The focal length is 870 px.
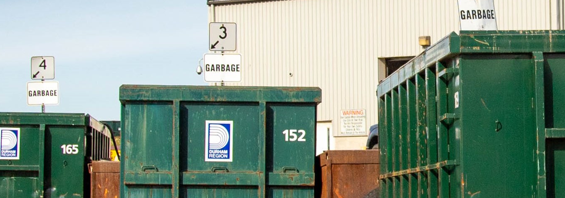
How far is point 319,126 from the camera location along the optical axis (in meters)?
29.0

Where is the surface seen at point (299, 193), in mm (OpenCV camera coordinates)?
(155, 882, 8133)

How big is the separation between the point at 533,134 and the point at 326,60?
23656 millimetres

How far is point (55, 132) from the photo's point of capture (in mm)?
9336

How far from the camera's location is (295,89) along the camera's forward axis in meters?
8.13

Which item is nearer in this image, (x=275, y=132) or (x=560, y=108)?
(x=560, y=108)

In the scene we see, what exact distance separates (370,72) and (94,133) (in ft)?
62.7

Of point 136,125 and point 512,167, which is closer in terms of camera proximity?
point 512,167

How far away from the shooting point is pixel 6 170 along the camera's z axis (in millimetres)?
9220

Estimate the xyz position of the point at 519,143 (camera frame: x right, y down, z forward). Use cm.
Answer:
(146, 27, 535)

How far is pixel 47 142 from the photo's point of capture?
9312mm

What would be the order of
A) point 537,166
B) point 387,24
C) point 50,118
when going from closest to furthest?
point 537,166 < point 50,118 < point 387,24

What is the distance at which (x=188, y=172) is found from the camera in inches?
315

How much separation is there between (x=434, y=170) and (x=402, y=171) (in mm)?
1144

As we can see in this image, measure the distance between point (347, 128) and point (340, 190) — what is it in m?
20.0

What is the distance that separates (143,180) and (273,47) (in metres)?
21.7

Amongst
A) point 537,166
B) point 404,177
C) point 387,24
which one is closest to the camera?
point 537,166

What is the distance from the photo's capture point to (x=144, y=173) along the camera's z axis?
797cm

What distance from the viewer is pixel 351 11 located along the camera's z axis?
28491 mm

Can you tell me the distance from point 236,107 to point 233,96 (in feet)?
0.35

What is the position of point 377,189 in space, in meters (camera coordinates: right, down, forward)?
(0.95, 0.90, 8.64)

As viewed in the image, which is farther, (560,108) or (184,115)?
(184,115)

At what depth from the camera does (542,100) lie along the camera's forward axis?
208 inches
